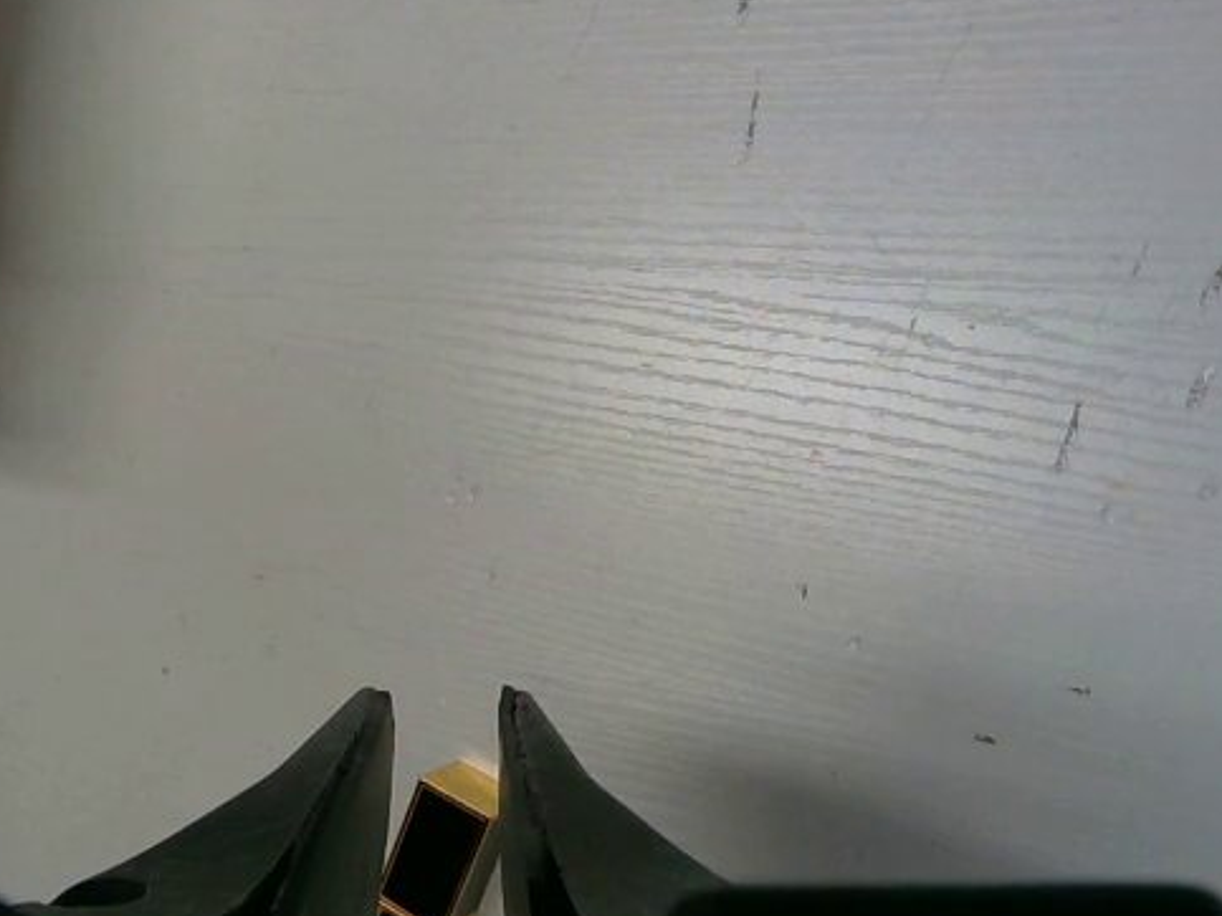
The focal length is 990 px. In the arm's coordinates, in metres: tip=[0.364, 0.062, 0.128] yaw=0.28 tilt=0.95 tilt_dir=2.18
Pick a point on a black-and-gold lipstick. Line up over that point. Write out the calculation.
Black-and-gold lipstick: pixel (431, 869)
Spot straight below the gripper: (649, 666)
Gap right in the picture ≈ -0.052 m
Gap up in the picture ≈ -0.054 m
Picture right, in the arm's axes = (cos(yaw), sin(yaw)) = (cos(0.28), sin(0.28)) = (0.961, 0.276)
Picture up, in the arm's axes = (-sin(yaw), cos(yaw)) = (-0.276, 0.961)
Move = gap right × picture right + gap up × picture up = -0.052 × (0.961, 0.276) + (-0.054) × (-0.276, 0.961) = (-0.035, -0.066) m
New position = tip + move = (0.364, 0.062) + (-0.035, -0.066) = (0.329, -0.004) m
Length of the move = √((-0.035)² + (-0.066)²) = 0.075 m
Lined up to begin with (within 0.02 m)? 0.075 ≥ 0.02, so no
